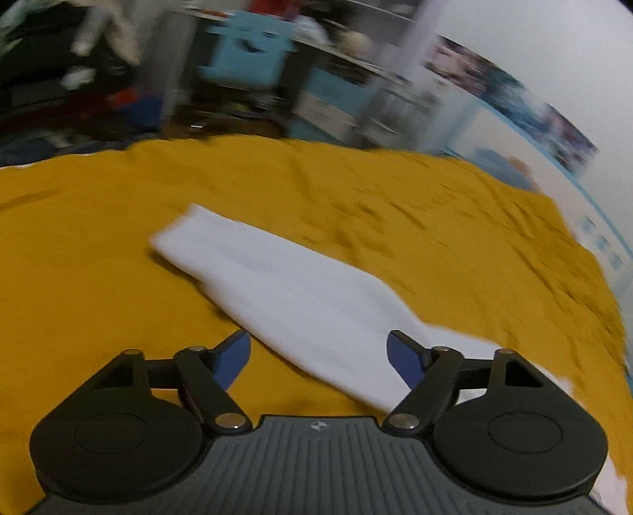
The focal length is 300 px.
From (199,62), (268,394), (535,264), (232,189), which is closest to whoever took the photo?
(268,394)

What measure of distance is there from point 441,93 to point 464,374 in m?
2.181

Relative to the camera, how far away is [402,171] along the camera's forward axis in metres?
0.763

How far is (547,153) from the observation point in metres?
1.383

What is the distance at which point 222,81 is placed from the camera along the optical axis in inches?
55.97

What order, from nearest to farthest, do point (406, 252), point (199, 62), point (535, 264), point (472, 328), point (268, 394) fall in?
point (268, 394), point (472, 328), point (406, 252), point (535, 264), point (199, 62)

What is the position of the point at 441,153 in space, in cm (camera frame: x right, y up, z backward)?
(82.3, 73.6, -178.2)

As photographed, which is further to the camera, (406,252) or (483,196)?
(483,196)

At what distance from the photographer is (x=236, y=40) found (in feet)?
4.160

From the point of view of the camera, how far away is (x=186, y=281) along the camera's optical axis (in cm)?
21.8

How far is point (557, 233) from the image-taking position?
1.128m

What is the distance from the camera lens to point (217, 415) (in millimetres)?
62

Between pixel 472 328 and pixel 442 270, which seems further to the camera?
pixel 442 270

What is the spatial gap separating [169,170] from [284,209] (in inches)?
6.17

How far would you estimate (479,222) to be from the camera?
2.921ft

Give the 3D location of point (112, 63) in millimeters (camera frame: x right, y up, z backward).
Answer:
(-1111, 1068, -1008)

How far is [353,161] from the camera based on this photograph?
0.643 meters

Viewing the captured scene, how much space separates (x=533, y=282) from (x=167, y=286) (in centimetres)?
100.8

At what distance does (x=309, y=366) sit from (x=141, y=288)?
14.2 cm

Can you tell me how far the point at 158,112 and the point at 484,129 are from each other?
2.192 meters

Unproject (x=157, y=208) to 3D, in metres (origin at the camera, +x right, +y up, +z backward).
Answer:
(-0.159, 0.053, -0.256)

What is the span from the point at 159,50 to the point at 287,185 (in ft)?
6.898

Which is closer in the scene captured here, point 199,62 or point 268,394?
point 268,394
